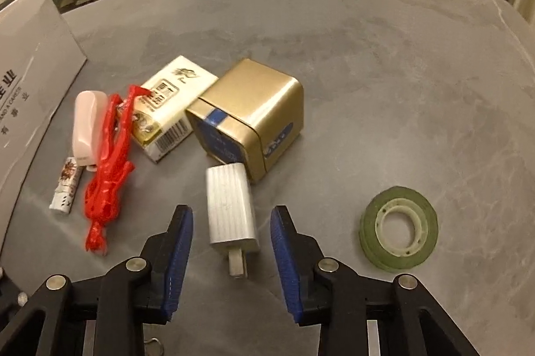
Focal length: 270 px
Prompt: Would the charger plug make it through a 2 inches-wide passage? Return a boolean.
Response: true

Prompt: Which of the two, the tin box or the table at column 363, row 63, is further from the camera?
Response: table

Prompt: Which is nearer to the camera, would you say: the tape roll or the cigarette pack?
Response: tape roll

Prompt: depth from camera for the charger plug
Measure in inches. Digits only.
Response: 5.1

